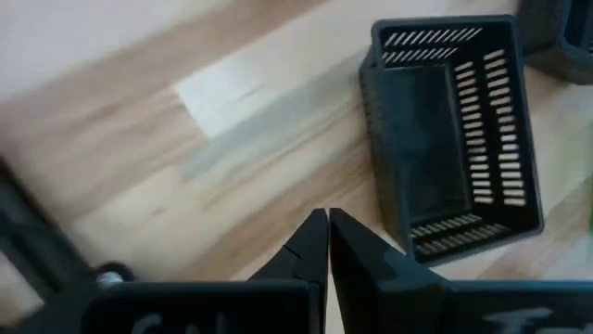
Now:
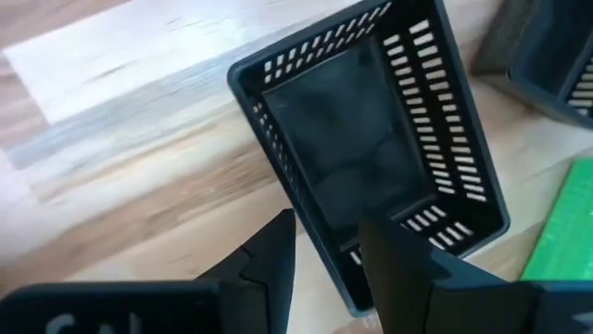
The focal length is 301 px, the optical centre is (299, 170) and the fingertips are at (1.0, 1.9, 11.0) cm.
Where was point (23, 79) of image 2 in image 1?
[188, 107]
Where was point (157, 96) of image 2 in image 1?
[285, 108]
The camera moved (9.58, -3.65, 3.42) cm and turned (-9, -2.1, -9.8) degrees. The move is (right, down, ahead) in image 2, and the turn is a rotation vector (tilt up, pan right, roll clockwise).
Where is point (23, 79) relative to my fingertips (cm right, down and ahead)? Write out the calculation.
In image 1: (188, 107)
Lens distortion: small
Corrected for the turn = (188, 107) rotated by (9, 2.1, 9.8) degrees = (212, 39)
Shift in x = 212 − 23 = 189 px
Pixels from centre = 212 − 299 = -87 px
Depth = (focal length × move right − pixels from centre × move ahead) ÷ shift = (301 × 9.58 − (-87) × 3.42) ÷ 189 = (2883.58 − (-297.54)) ÷ 189 = 3181.12 ÷ 189 = 16.8 cm
Right of the camera ≈ -15.6 cm
Down from the camera ≈ -5.1 cm
From the fingertips = (right, down, depth) − fingertips = (-15.6, -5.1, 16.8) − (1.0, 1.9, 11.0) = (-16.6, -7.0, 5.8) cm
Between the fingers? no
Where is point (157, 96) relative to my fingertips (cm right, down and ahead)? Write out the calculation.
In image 1: (285, 108)
Lens distortion: small
Corrected for the turn = (285, 108) rotated by (9, 2.1, 9.8) degrees = (311, 56)
Shift in x = 311 − 157 = 154 px
Pixels from centre = 311 − 299 = 12 px
Depth = (focal length × move right − pixels from centre × move ahead) ÷ shift = (301 × 9.58 − 12 × 3.42) ÷ 154 = (2883.58 − 41.04) ÷ 154 = 2842.54 ÷ 154 = 18.5 cm
Right of the camera = (x − centre x) × depth ÷ focal length = (157 − 299) × 18.5 ÷ 301 = -8.7 cm
Down from the camera = (y − centre y) × depth ÷ focal length = (96 − 170) × 18.5 ÷ 301 = -4.5 cm
From the fingertips = (right, down, depth) − fingertips = (-8.7, -4.5, 18.5) − (1.0, 1.9, 11.0) = (-9.7, -6.4, 7.5) cm
Between the fingers? no
